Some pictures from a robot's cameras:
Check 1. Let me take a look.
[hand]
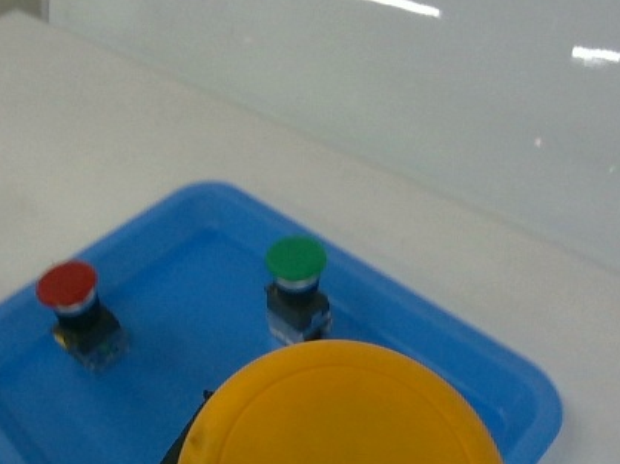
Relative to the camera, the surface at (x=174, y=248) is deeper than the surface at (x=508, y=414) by 11.7 cm.
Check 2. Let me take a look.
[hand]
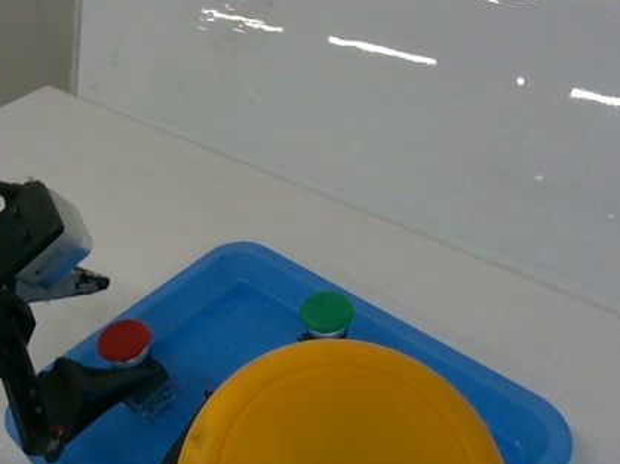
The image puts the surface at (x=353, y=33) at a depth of 61.6 cm.
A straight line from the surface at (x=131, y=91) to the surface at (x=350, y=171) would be 37.8 cm long.
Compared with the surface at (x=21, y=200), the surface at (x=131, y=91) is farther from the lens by 54.9 cm.
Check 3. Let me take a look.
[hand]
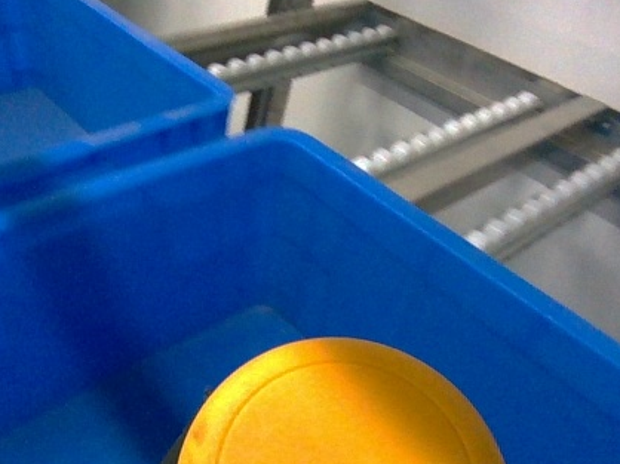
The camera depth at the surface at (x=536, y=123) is 80.3 cm.
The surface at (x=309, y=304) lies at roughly 43.7 cm from the camera.
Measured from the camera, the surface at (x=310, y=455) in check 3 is 6.6 cm away.
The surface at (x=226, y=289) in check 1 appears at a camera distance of 44.0 cm.
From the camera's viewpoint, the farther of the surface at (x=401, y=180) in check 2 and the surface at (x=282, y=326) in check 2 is the surface at (x=401, y=180) in check 2.
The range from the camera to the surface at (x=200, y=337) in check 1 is 40.5 cm.
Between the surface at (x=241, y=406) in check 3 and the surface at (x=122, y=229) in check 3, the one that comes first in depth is the surface at (x=241, y=406) in check 3.
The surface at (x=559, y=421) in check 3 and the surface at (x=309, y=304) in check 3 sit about 18.9 cm from each other.
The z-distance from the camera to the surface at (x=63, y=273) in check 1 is 35.2 cm.
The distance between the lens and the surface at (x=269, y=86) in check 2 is 69.4 cm.
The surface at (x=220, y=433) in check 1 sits 6.5 cm from the camera.
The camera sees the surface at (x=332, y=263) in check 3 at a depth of 40.0 cm.
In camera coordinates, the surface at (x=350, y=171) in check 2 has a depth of 64.8 cm.
